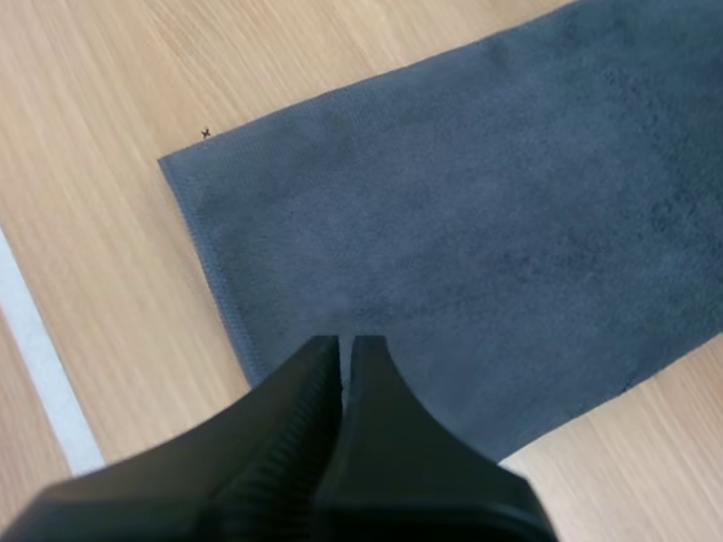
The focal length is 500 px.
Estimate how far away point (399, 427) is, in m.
0.075
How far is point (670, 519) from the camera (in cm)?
23.2
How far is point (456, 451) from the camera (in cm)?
6.7
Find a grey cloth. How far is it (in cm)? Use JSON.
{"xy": [549, 205], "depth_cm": 25.9}
